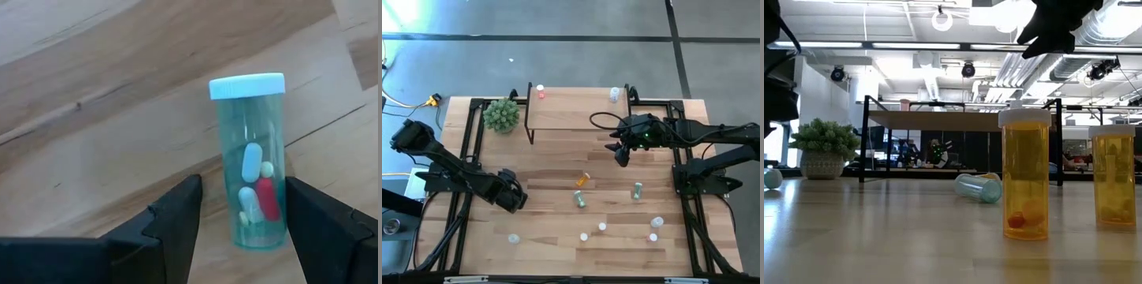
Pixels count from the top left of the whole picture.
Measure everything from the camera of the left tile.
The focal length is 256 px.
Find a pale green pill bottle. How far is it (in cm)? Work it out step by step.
Location: (250, 158)
Edge pixels: (246, 75), (249, 248)
Size in pixels = sqrt((249 - 246)^2 + (248 - 75)^2) = 173 px
Physical size: about 6.9 cm
Distance = focal length * physical size / size in pixels = 256 * 6.9 / 173 = 10.2 cm
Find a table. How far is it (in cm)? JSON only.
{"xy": [87, 118], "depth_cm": 11.6}
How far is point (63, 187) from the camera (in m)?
0.120
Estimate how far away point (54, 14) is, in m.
0.110
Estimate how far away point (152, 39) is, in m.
0.112
